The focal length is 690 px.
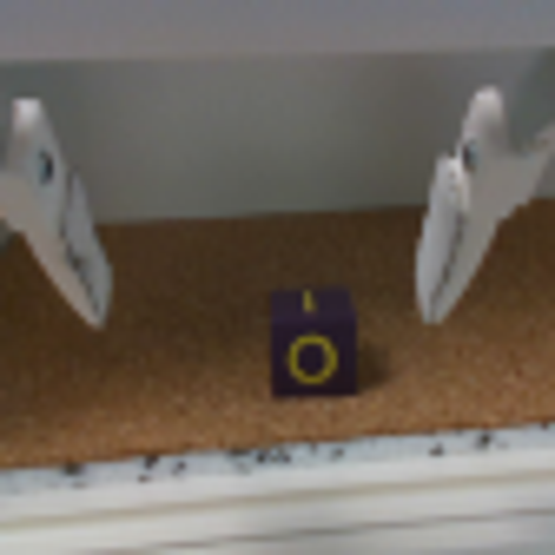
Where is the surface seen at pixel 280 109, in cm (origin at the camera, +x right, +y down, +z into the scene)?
(-0.3, -13.1, 53.5)

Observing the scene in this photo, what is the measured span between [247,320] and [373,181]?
248mm

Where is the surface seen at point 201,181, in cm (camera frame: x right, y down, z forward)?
(-6.5, -7.6, 54.4)

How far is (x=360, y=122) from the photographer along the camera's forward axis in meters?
0.55

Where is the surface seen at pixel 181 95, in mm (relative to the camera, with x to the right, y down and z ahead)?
(-76, -137, 521)

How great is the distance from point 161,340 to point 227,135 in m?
0.24

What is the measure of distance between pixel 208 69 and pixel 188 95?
0.02m

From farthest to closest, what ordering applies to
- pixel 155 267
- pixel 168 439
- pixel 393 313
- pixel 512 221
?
pixel 512 221 > pixel 155 267 > pixel 393 313 > pixel 168 439

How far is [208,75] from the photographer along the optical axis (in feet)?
1.71

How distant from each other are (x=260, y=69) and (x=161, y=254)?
167 mm

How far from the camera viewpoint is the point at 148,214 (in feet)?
1.79

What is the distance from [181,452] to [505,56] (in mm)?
431

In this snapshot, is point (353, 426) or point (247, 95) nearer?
point (353, 426)

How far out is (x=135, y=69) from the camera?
0.51m

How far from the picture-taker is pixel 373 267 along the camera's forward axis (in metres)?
0.43

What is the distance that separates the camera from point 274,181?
55.3 centimetres

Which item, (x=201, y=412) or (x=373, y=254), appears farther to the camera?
(x=373, y=254)

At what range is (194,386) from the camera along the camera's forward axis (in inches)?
11.75

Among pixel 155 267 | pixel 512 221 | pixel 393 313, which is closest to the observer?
pixel 393 313

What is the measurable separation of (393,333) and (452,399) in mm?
63

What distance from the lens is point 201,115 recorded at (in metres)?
0.53

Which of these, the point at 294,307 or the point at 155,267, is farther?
the point at 155,267

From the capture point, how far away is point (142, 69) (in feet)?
1.68
